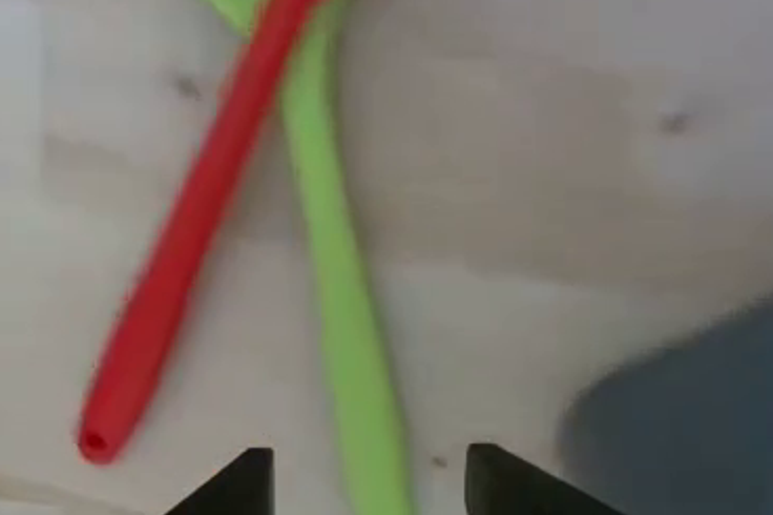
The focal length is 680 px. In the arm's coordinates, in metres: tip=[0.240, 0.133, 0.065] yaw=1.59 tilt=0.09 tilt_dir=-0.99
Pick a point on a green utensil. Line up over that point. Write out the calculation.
Green utensil: pixel (339, 343)
Where the gripper would land: (362, 312)
Offset right in the picture: about -0.006 m
Offset up in the picture: about -0.009 m
Picture right, in the arm's axes = (cos(yaw), sin(yaw)) = (cos(1.59), sin(1.59)) = (-0.019, 1.000)
Picture up, in the arm's axes = (-sin(yaw), cos(yaw)) = (-1.000, -0.019)
Move = offset right * picture right + offset up * picture up = -0.006 * (-0.019, 1.000) + (-0.009) * (-1.000, -0.019) = (0.009, -0.006) m
Goal = tip + move = (0.240, 0.133) + (0.009, -0.006) = (0.249, 0.127) m
Length of the move = sqrt(0.009^2 + (-0.006)^2) = 0.011 m
Lined up to begin with (within 0.02 m)? 0.011 < 0.02, so yes
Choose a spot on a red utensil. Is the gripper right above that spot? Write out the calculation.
Red utensil: pixel (196, 230)
Where the gripper would land: (362, 312)
Offset right in the picture: about -0.042 m
Offset up in the picture: about 0.022 m
Picture right, in the arm's axes = (cos(yaw), sin(yaw)) = (cos(1.59), sin(1.59)) = (-0.019, 1.000)
Picture up, in the arm's axes = (-sin(yaw), cos(yaw)) = (-1.000, -0.019)
Move = offset right * picture right + offset up * picture up = -0.042 * (-0.019, 1.000) + 0.022 * (-1.000, -0.019) = (-0.021, -0.042) m
Goal = tip + move = (0.240, 0.133) + (-0.021, -0.042) = (0.219, 0.091) m
Length of the move = sqrt((-0.021)^2 + (-0.042)^2) = 0.047 m
Lined up (within 0.02 m)? 0.047 >= 0.02, so no
